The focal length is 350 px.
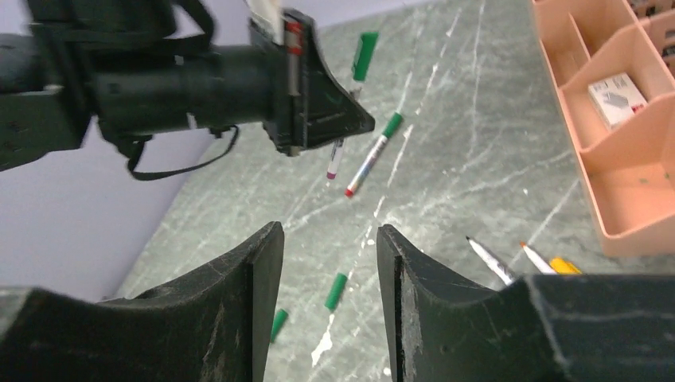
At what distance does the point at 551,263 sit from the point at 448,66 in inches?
12.53

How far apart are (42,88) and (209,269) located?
18.3 centimetres

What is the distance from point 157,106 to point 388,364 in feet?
0.98

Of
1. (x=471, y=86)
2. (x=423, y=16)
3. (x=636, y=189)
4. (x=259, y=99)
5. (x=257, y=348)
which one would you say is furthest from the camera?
(x=423, y=16)

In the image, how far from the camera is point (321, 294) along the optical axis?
0.42m

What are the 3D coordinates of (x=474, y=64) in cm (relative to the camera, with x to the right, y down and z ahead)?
(18.2, -17.4, 47.7)

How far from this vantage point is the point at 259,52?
0.24 metres

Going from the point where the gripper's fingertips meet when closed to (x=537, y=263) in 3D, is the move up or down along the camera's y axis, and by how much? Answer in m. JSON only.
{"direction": "down", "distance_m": 0.048}

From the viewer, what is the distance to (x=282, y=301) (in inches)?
17.49

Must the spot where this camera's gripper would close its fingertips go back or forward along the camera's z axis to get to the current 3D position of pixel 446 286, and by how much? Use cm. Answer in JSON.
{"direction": "back", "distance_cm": 7.2}

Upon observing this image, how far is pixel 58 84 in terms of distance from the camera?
19.1 centimetres

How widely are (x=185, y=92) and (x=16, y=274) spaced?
0.61 meters

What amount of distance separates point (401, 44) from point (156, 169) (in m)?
0.55

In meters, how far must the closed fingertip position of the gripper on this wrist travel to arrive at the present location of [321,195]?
0.36

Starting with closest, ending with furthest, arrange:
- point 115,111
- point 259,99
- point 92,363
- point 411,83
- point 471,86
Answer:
point 92,363
point 115,111
point 259,99
point 471,86
point 411,83

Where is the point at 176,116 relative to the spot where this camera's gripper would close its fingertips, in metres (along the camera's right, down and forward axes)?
(-0.104, -0.066, 0.075)

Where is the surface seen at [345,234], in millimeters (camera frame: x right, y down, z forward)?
(3, 58, 445)

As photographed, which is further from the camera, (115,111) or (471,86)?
(471,86)

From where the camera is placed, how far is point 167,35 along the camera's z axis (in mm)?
200

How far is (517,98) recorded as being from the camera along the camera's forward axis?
0.41m

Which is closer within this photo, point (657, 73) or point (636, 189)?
point (657, 73)

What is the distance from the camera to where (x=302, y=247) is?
1.553 feet

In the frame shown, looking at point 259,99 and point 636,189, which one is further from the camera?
point 636,189

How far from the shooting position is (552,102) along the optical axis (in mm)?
384

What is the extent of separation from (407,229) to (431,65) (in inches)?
10.70

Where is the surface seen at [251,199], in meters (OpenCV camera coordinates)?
(-0.159, 0.017, 0.595)

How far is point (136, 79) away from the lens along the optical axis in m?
0.21
